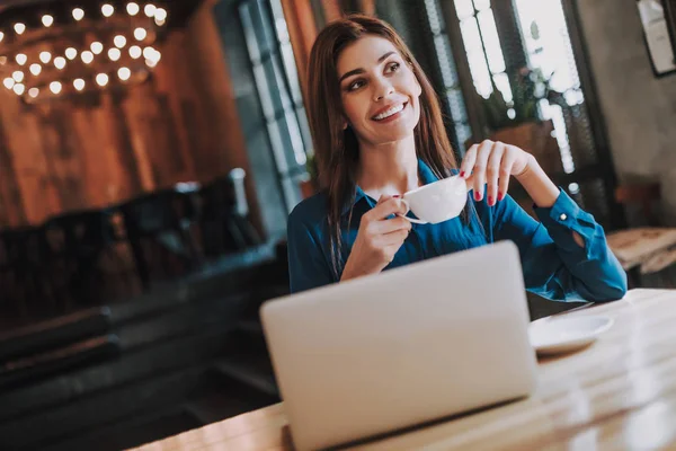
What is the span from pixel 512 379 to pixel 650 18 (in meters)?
3.03

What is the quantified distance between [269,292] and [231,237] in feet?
8.25

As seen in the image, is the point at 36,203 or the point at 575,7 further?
the point at 36,203

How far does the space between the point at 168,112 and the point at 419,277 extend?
9413mm

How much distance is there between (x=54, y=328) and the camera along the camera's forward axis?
580 centimetres

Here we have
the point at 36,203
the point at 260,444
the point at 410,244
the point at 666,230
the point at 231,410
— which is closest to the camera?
the point at 260,444

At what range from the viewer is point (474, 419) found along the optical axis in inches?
33.6

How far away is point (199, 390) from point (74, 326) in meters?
1.14

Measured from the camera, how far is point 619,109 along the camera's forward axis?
378 centimetres

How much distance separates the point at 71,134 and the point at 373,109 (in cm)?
877

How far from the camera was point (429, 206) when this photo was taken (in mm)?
1062

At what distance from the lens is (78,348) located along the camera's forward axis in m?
5.62

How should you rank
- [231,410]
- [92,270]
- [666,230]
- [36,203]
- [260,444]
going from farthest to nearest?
[36,203] → [92,270] → [231,410] → [666,230] → [260,444]

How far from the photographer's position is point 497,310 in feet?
2.72

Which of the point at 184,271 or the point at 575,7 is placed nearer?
the point at 575,7

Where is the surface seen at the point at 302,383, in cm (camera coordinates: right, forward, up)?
(-4, 82, -17)

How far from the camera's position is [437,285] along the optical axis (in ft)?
2.65

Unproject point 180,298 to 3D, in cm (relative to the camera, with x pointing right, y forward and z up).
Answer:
(-128, 625, -59)

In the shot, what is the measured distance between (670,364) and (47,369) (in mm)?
5288

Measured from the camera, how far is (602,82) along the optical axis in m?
3.82

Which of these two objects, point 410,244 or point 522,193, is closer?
point 410,244

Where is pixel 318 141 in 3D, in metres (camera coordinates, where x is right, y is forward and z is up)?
(-0.04, 1.55, 0.17)

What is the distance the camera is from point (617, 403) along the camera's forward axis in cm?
81
